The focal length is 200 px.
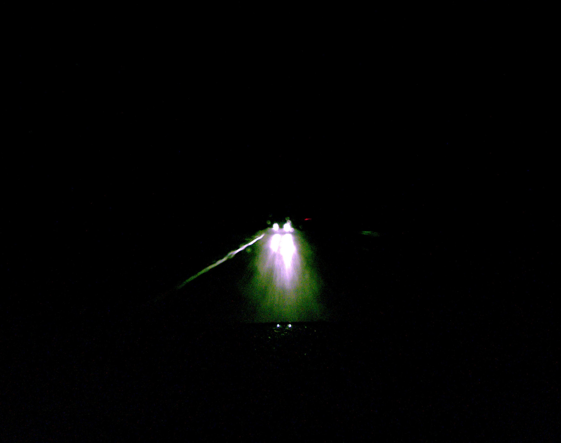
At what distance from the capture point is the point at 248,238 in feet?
56.5

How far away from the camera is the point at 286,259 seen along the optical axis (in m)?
8.87

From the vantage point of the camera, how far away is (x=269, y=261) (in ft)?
27.4

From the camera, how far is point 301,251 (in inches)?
432

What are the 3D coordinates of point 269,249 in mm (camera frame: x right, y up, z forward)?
(-727, -1565, 11836)

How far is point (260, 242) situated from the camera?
1601cm

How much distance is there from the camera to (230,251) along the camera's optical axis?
34.4 feet

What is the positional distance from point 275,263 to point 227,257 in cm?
245

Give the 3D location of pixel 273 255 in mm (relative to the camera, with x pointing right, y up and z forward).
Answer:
(-412, -1601, 10002)

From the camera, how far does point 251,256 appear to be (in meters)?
9.83

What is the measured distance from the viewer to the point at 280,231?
30483 mm

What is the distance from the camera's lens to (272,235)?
2289 cm

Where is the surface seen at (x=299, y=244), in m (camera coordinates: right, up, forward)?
(1.31, -1.48, 14.24)

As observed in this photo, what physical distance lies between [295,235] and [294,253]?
12.1m
